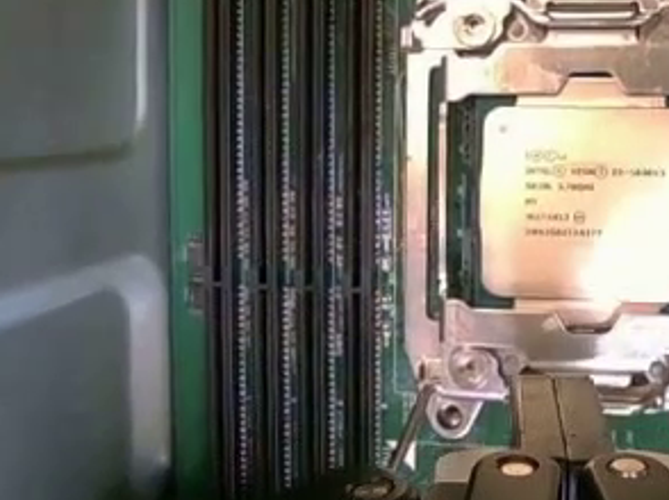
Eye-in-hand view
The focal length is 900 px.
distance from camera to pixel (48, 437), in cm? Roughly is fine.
18 cm.
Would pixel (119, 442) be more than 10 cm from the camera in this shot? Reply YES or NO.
YES.
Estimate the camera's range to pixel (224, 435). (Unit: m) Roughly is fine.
0.21 m.
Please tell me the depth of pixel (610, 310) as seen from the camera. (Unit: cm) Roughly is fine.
17 cm.
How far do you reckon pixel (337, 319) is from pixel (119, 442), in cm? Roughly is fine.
5 cm.
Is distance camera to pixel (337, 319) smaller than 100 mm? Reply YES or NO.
NO.
